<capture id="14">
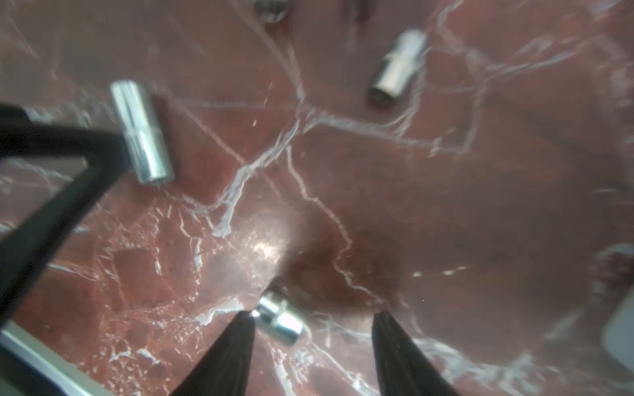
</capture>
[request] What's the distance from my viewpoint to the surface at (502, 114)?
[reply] 10.0 cm
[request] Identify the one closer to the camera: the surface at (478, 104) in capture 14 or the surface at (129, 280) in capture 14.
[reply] The surface at (478, 104) in capture 14
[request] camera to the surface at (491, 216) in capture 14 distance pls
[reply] 10.3 cm
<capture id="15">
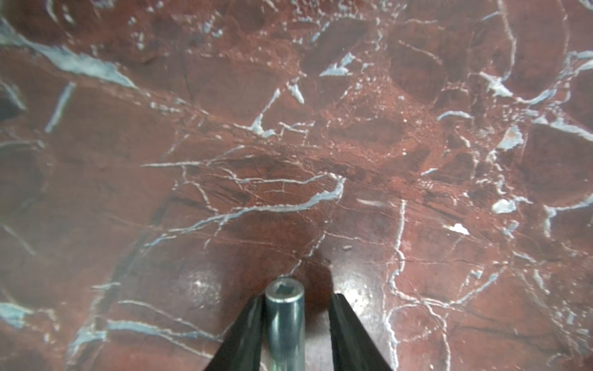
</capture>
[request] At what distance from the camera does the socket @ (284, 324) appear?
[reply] 8.2 cm
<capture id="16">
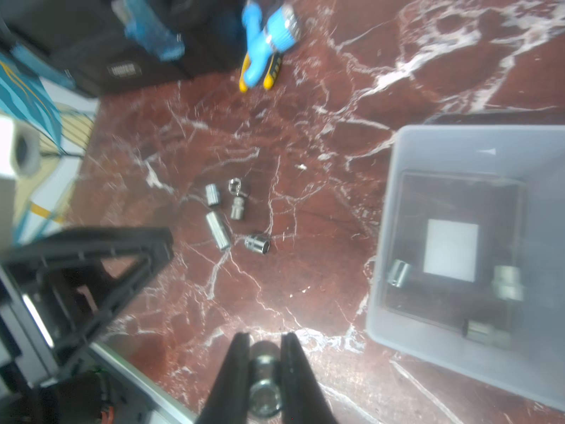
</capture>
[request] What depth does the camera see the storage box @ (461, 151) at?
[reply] 19.4 cm
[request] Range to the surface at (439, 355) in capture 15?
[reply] 10.9 cm
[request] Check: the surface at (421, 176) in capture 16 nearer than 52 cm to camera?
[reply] Yes
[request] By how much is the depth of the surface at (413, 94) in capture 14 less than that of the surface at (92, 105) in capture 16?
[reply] 37.7 cm
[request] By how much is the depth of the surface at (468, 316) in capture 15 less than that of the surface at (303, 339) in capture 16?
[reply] 14.4 cm
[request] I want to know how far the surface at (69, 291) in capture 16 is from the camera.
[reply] 12.5 cm
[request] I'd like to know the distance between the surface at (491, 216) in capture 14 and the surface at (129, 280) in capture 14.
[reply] 21.0 cm
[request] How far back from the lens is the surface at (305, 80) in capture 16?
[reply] 30.3 cm
